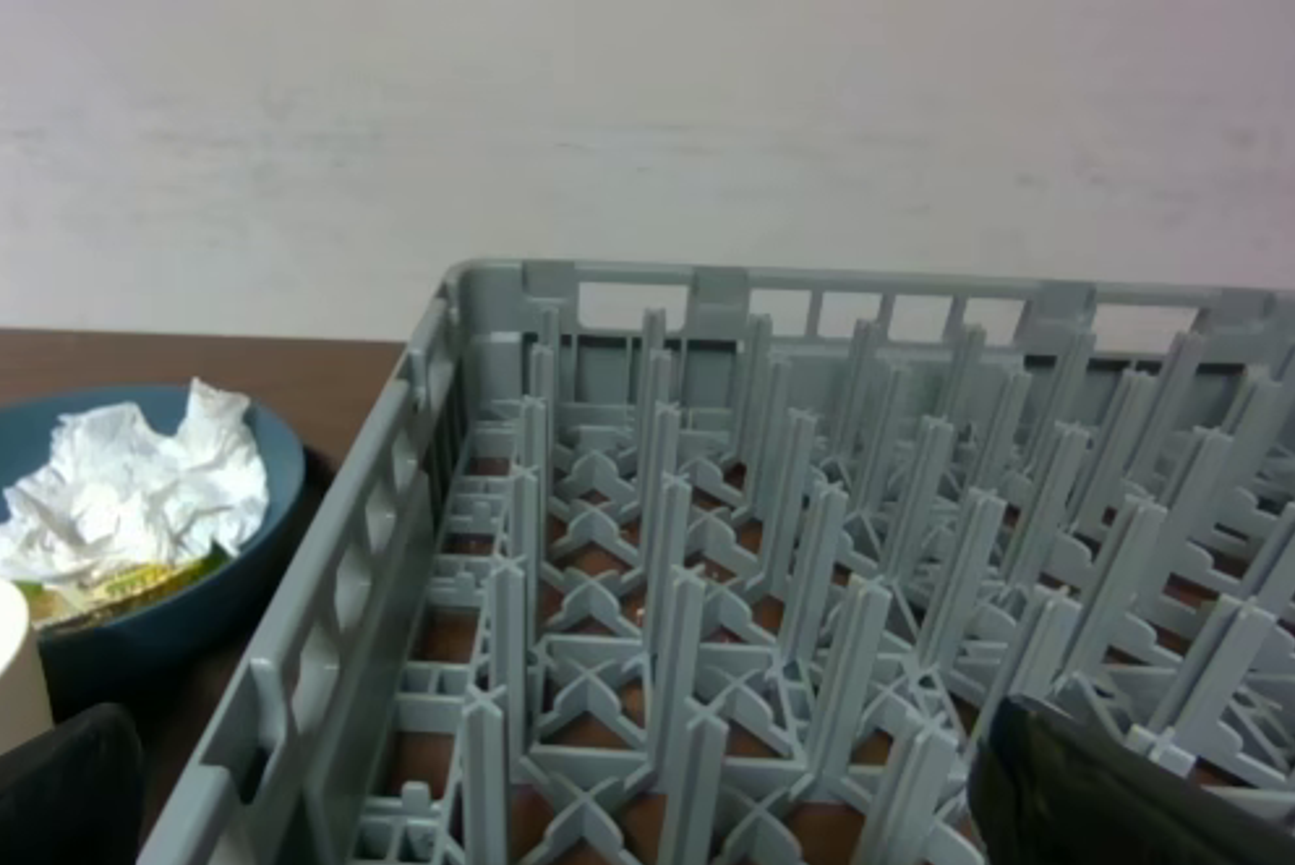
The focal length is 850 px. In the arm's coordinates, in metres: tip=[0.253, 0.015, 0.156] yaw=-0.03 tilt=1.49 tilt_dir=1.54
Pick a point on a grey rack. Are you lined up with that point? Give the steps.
Grey rack: at (714, 539)
Spot straight below the gripper: below the image
Error right in the image ≈ 0.074 m
Error up in the image ≈ 0.258 m
Image right, in the arm's axes = (cos(yaw), sin(yaw)) = (cos(-0.03), sin(-0.03)) = (1.000, -0.030)
Image up, in the arm's axes = (-sin(yaw), cos(yaw)) = (0.030, 1.000)
Move = error right × image right + error up × image up = 0.074 × (1.000, -0.030) + 0.258 × (0.030, 1.000) = (0.082, 0.256) m
New position = tip + move = (0.253, 0.015) + (0.082, 0.256) = (0.335, 0.271) m
Distance to move = √(0.082² + 0.256²) = 0.269 m
Lined up (within 0.02 m)? 0.269 ≥ 0.02, so no
